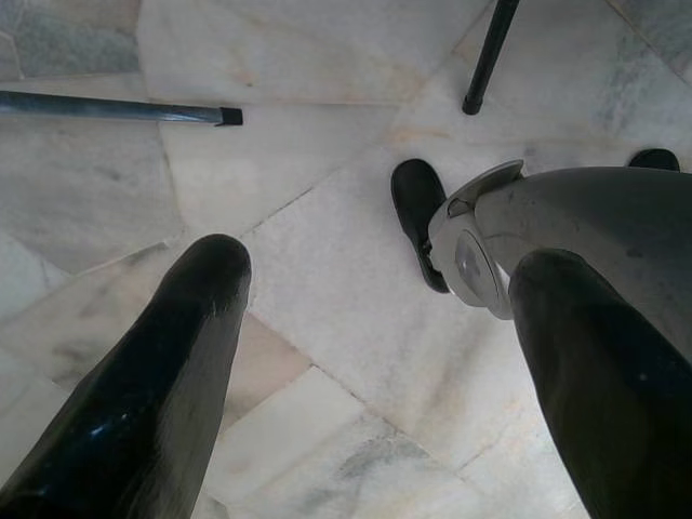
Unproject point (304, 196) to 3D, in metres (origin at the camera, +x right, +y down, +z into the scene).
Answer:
(-0.056, -0.082, 0.555)

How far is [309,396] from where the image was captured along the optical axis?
0.598 metres

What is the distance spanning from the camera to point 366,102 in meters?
0.533

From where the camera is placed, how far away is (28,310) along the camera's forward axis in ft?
1.832

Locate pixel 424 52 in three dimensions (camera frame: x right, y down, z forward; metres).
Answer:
(0.091, -0.250, 0.519)

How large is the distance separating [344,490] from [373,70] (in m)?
0.571

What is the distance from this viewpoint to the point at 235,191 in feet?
1.806

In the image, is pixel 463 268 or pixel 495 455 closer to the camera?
pixel 463 268

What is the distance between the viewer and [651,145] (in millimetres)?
532

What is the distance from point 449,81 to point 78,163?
18.42 inches

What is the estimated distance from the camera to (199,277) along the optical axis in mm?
79

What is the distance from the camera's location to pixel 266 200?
0.555 m

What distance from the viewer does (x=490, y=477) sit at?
2.036ft

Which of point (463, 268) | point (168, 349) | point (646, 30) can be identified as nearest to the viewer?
point (168, 349)

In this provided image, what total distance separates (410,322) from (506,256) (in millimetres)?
370

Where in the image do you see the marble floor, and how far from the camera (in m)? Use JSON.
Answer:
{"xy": [325, 76], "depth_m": 0.526}

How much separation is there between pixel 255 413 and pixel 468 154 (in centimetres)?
44.6
